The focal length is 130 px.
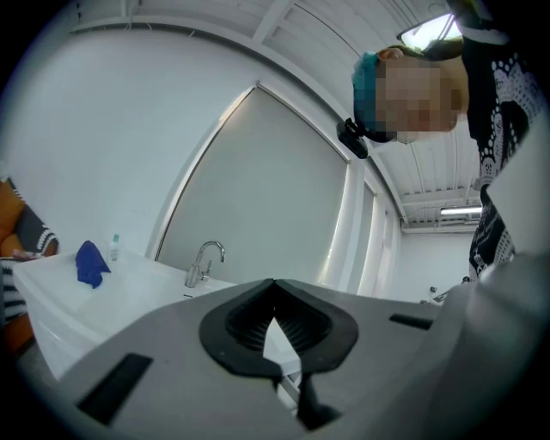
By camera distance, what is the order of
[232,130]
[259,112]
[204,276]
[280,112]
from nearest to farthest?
[204,276] < [232,130] < [259,112] < [280,112]

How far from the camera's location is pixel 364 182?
6.548 feet

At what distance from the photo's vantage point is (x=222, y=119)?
2.721ft

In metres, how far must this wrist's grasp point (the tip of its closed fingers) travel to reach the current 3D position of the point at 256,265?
0.908

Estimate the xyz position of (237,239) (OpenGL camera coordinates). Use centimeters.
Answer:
(-24.7, -15.5, -89.0)

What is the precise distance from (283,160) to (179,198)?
897 millimetres

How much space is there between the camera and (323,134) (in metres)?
1.451

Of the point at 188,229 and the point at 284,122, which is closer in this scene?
the point at 188,229

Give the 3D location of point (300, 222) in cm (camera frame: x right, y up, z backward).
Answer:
(25.8, -4.3, -118.8)

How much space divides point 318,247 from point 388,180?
1.997 metres

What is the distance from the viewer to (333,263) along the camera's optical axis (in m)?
1.366

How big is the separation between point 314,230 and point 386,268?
7.837ft

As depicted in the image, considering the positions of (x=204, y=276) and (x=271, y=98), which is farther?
(x=271, y=98)

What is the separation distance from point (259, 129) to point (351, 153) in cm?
139.5

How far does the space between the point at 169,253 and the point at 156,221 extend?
0.254 metres

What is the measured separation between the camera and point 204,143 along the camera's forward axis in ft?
2.517

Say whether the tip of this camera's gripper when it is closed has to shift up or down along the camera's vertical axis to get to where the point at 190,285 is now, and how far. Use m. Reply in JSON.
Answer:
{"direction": "down", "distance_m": 0.270}

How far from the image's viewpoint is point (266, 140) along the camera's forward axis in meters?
1.048

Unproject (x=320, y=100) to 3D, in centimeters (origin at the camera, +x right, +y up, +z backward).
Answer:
(59.3, 143.4, -121.4)

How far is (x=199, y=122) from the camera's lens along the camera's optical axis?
24.49 inches

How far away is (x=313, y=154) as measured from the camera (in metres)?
1.340

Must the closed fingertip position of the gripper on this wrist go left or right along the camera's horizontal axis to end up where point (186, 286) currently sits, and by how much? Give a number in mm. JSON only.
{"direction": "left", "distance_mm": 413}

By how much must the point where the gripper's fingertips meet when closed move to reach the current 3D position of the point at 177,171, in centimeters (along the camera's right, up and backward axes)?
(-50.6, 29.5, -45.8)

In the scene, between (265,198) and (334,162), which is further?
(334,162)

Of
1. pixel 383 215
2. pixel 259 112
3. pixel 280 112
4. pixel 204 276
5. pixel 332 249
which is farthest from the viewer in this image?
pixel 383 215

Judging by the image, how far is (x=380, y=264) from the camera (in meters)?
2.278

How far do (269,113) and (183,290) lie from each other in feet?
5.069
